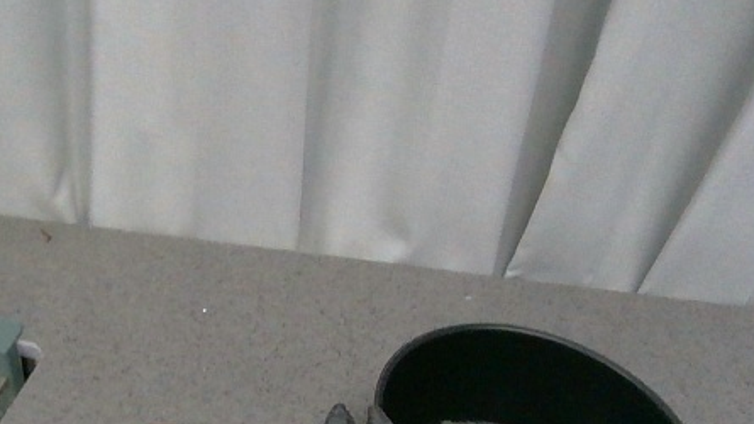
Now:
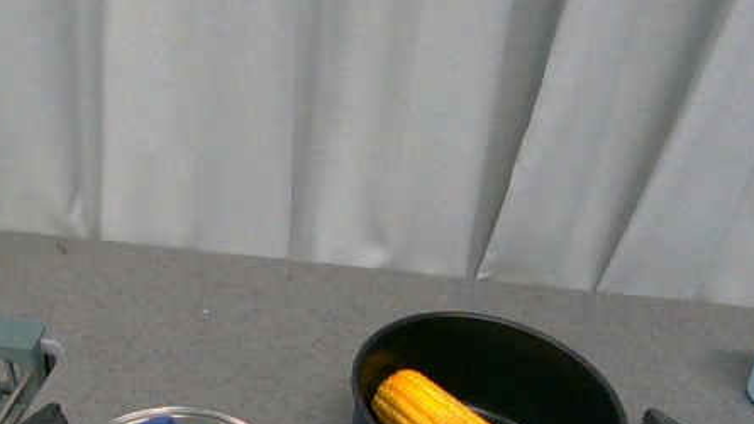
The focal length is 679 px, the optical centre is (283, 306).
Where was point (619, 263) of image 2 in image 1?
[665, 264]
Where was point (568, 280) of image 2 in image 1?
[607, 280]
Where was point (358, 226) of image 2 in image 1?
[375, 216]
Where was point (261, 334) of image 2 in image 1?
[266, 339]
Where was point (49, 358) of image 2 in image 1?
[28, 362]
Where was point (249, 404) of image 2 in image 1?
[252, 422]
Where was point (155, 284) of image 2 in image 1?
[148, 277]
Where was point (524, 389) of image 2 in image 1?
[568, 413]
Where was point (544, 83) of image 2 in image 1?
[596, 59]
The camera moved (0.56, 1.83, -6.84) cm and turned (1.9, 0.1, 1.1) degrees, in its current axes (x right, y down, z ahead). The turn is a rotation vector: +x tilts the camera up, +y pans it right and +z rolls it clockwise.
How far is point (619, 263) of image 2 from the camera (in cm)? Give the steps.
Same point in image 1: (665, 264)
Lens distortion: small
Corrected for the turn = (665, 264) rotated by (-1.9, -0.1, -1.1) degrees = (662, 279)
Shift in x = 662 - 619 = 43 px
Pixels from centre = 662 - 283 = 379 px
Depth = (focal length · move right - pixels from centre · move ahead) / shift = (679 · 0.56 - 379 · (-6.84)) / 43 = (380.24 - (-2592.36)) / 43 = 2972.6 / 43 = 69.1 cm
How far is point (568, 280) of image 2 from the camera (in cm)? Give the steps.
Same point in image 1: (607, 280)
Lens distortion: small
Corrected for the turn = (607, 280) rotated by (-1.9, -0.1, -1.1) degrees = (605, 296)
Shift in x = 605 - 568 = 37 px
Pixels from centre = 605 - 283 = 322 px
Depth = (focal length · move right - pixels from centre · move ahead) / shift = (679 · 0.56 - 322 · (-6.84)) / 37 = (380.24 - (-2202.48)) / 37 = 2582.72 / 37 = 69.8 cm
